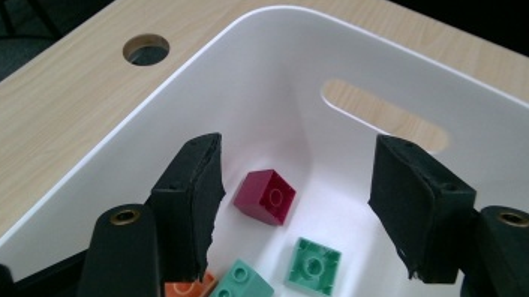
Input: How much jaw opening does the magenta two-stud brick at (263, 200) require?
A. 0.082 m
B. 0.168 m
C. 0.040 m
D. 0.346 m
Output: C
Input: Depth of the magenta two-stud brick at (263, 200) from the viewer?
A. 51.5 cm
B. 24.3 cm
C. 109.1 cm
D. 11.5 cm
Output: B
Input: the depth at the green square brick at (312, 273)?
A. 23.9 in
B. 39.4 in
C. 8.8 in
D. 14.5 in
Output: C
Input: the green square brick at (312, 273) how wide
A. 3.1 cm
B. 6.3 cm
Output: A
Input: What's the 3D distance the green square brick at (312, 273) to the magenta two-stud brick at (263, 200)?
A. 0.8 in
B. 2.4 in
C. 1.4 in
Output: B
